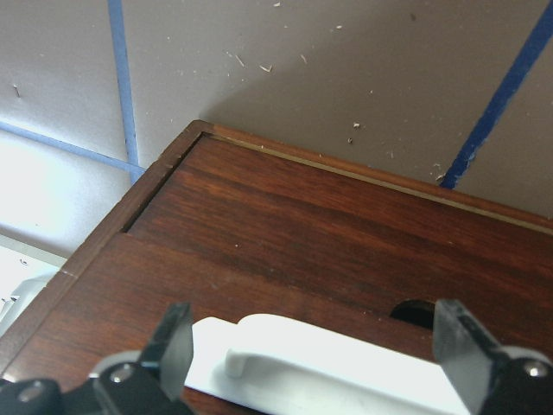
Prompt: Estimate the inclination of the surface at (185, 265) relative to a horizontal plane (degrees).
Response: 89 degrees

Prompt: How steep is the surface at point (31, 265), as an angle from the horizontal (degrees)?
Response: 7 degrees

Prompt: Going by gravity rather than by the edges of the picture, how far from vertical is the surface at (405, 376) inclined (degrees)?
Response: 1 degree

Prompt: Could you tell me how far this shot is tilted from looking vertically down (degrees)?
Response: 46 degrees

